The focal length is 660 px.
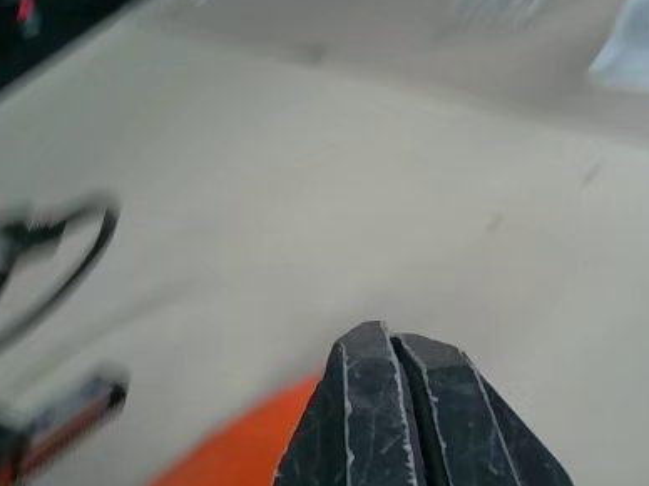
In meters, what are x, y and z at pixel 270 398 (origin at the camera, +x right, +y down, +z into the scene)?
(-0.017, 0.050, 0.210)

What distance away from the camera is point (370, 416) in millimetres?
67

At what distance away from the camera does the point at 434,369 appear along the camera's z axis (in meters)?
0.077

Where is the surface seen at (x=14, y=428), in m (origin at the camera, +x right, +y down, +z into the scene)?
(-0.065, 0.039, 0.137)

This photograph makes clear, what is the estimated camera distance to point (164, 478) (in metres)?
0.200

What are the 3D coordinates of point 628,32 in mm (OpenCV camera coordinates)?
(127, -88, 270)

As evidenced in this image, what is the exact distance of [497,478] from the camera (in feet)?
0.204

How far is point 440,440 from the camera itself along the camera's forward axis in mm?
66

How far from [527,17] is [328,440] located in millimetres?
294

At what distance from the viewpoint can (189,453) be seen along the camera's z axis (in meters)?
0.204

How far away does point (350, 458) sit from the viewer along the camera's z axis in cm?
6.3

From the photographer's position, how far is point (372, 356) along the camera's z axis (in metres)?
0.076

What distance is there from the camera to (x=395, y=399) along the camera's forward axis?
70mm

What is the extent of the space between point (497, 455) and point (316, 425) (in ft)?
0.063
